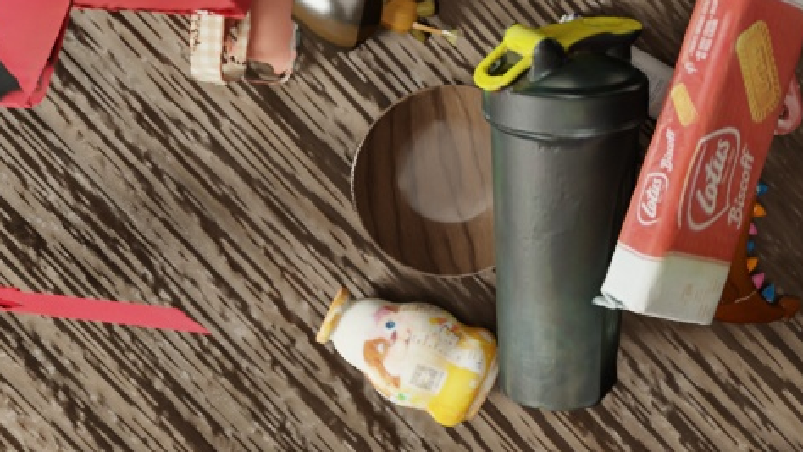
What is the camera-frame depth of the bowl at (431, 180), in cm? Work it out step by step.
Opposite edges: (438, 85), (438, 277)
True size across the line of sight ≈ 11.7 cm
Size in pixels = 277 - 85 = 192 px
Focal length ≈ 1550 px
Depth = focal length * true size / size in pixels = 1550 * 11.7 / 192 = 94.5 cm
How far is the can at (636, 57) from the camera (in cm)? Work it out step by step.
Opposite edges: (563, 17), (658, 115)
True size across the line of sight ≈ 8.3 cm
Size in pixels = sqrt((658 - 563)^2 + (115 - 17)^2) = 136 px
Depth = focal length * true size / size in pixels = 1550 * 8.3 / 136 = 94.6 cm
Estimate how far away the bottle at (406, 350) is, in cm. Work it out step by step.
Opposite edges: (327, 313), (490, 390)
True size across the line of sight ≈ 11.0 cm
Size in pixels = sqrt((490 - 327)^2 + (390 - 313)^2) = 180 px
Depth = focal length * true size / size in pixels = 1550 * 11.0 / 180 = 94.7 cm
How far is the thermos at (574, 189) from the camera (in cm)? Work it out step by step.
Opposite edges: (557, 24), (589, 405)
True size across the line of sight ≈ 22.1 cm
Size in pixels = sqrt((589 - 557)^2 + (405 - 24)^2) = 382 px
Depth = focal length * true size / size in pixels = 1550 * 22.1 / 382 = 89.7 cm
